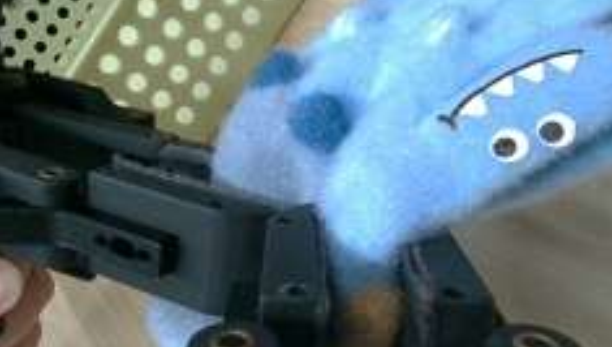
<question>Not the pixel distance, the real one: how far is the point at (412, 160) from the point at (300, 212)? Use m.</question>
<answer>0.022 metres</answer>
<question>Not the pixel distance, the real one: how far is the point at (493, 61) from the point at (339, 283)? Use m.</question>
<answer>0.043 metres</answer>
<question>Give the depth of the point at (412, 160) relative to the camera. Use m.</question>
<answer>0.090 metres</answer>
